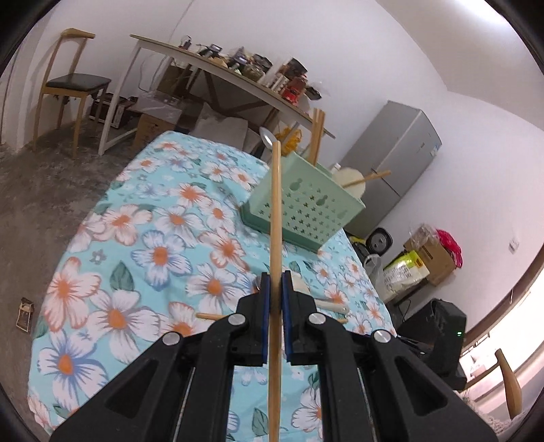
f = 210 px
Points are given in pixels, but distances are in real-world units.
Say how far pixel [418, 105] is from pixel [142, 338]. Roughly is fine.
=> approximately 324 centimetres
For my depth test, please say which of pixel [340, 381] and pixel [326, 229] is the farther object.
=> pixel [326, 229]
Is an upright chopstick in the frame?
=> yes
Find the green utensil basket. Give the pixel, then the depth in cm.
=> [306, 207], 35 centimetres
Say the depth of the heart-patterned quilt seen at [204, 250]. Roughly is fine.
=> heart-patterned quilt not found
